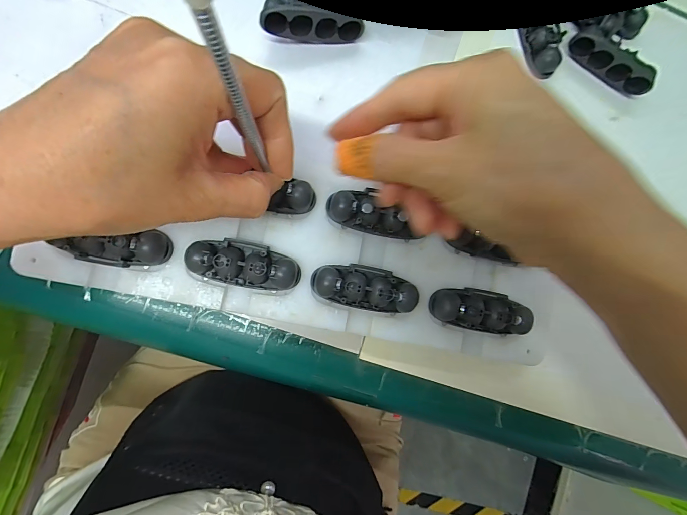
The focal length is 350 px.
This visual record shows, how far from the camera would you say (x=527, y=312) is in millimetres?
213

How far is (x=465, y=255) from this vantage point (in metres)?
0.220

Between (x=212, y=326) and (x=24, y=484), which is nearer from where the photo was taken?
(x=212, y=326)

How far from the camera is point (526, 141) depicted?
11.4 centimetres

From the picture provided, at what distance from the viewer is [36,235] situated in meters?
0.116

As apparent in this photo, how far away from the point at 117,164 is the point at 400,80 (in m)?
0.117

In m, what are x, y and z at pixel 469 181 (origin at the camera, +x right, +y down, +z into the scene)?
(0.045, -0.027, 0.125)

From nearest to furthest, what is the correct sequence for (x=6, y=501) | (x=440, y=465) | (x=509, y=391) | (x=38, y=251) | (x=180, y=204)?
(x=180, y=204)
(x=38, y=251)
(x=509, y=391)
(x=6, y=501)
(x=440, y=465)

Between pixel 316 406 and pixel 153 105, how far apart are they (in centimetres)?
27.8

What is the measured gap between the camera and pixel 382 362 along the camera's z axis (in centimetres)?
22.9

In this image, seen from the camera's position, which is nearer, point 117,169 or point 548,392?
point 117,169

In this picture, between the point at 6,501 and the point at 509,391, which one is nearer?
the point at 509,391

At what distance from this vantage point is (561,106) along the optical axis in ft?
0.385

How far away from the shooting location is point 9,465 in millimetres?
398

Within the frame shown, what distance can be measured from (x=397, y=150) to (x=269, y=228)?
9.5 centimetres

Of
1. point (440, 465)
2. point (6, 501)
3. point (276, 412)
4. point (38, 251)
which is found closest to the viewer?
point (38, 251)

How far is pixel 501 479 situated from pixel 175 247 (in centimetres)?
129.9

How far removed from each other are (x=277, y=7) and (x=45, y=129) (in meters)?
0.154

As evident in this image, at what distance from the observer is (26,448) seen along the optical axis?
0.413 metres

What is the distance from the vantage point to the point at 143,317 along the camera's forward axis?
21.4 cm

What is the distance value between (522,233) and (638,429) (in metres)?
0.223

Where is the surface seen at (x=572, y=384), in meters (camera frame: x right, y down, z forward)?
(0.158, 0.088, 0.240)

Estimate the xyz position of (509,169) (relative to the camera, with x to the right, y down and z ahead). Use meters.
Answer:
(0.055, -0.029, 0.116)
